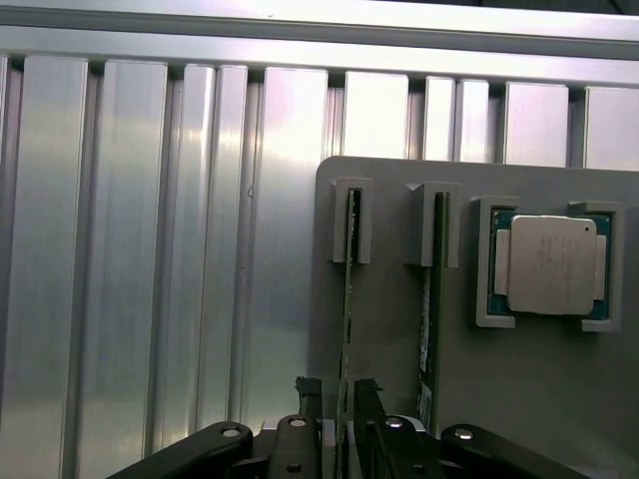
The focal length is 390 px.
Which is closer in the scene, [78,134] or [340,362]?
[340,362]

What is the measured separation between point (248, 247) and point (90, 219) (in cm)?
7.8

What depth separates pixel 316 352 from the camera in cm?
18.5

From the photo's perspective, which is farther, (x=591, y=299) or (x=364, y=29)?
(x=364, y=29)

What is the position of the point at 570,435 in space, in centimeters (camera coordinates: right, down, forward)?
(11.8, 9.0, 18.2)

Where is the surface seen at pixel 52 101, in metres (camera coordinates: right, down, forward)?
(-0.129, -0.070, 0.189)

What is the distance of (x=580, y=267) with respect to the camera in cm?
17.0

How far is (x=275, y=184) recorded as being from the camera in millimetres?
189

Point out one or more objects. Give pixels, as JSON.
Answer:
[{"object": "ram", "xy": [347, 300]}]

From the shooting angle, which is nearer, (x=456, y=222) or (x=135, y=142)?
(x=456, y=222)

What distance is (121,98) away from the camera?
0.621ft

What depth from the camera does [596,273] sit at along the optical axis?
0.564ft

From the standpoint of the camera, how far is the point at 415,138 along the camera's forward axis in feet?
0.636

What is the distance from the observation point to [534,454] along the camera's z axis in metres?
0.091

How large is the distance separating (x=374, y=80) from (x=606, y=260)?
0.445ft

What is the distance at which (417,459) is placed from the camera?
0.085 m

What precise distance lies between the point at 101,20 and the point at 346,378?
20.9 centimetres

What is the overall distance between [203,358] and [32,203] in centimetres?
11.2
